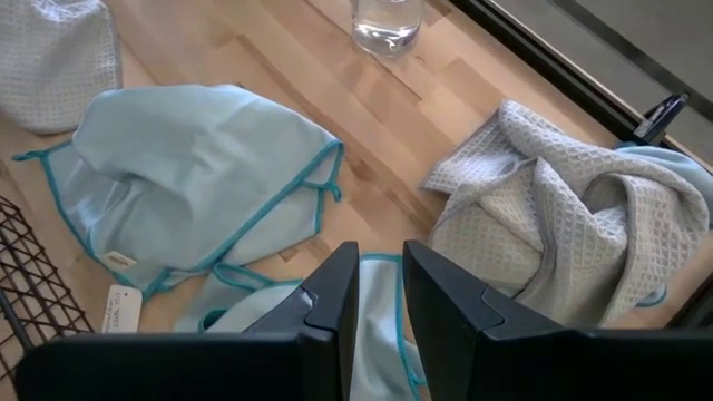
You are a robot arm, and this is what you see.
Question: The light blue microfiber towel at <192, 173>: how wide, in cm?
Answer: Roughly 22.9 cm.

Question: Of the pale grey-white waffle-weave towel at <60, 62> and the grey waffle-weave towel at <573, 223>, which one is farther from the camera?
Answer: The pale grey-white waffle-weave towel, I'd say.

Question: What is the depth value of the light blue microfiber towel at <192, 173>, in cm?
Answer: I'd estimate 32.8 cm.

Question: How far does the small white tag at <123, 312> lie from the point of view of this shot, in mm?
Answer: Approximately 347 mm.

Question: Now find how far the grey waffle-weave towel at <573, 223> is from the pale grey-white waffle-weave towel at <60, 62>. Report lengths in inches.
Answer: 22.2 in or so.

